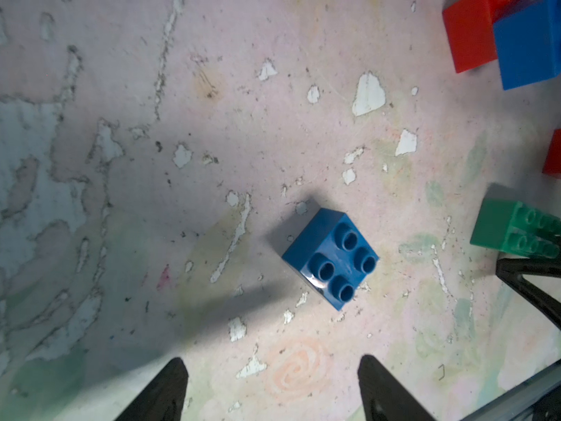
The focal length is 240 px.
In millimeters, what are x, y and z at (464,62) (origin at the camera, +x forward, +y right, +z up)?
(137, 100, 74)

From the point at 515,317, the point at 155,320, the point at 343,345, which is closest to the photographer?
the point at 155,320

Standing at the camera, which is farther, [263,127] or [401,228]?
[401,228]

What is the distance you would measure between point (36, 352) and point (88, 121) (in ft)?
0.262

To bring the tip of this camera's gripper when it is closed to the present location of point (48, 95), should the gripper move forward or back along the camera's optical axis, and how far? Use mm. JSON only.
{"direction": "back", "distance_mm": 18}

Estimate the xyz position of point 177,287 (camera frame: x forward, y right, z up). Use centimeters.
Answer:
(9.6, -4.4, -3.1)

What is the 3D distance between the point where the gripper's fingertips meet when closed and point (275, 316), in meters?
0.026

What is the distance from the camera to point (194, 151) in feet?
0.303

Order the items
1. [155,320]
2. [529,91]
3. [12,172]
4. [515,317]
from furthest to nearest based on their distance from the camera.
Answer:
[515,317]
[529,91]
[155,320]
[12,172]

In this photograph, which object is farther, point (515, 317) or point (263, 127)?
point (515, 317)

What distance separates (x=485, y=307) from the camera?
0.638 feet

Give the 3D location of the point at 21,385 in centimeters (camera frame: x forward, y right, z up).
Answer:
(7.9, -9.5, -6.0)

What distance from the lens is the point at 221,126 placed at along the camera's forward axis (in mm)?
95

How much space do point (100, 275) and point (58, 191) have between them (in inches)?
1.21

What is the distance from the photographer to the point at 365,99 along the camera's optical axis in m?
0.120

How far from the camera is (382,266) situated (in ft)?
0.464

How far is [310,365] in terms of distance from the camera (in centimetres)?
13.1

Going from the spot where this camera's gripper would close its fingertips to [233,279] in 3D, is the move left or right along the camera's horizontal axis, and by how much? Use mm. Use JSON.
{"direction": "left", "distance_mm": 18}

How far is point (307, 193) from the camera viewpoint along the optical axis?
0.376 ft

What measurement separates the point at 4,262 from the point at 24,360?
3.5 cm

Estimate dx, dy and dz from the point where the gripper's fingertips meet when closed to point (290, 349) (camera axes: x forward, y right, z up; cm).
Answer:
(3.2, 0.8, -1.4)

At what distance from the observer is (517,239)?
15.7cm

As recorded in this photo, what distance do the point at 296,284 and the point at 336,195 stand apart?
47mm

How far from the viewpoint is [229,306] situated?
10.7 cm

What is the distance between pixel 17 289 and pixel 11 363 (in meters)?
0.027

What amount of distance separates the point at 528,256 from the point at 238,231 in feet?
0.675

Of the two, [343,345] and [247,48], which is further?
[343,345]
